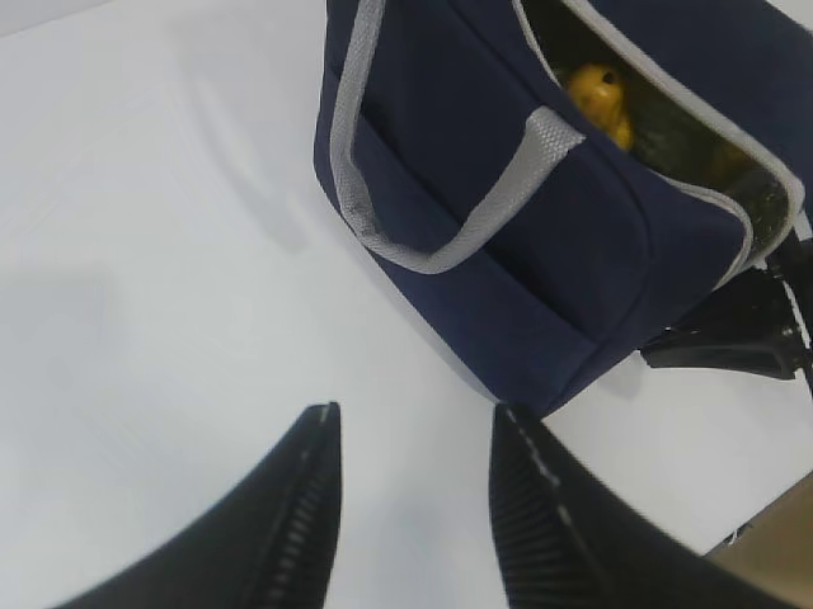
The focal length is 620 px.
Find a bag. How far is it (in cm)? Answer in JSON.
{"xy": [549, 246], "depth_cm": 26.5}
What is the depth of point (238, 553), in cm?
7.0
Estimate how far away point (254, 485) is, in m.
0.086
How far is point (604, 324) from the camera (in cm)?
26.8
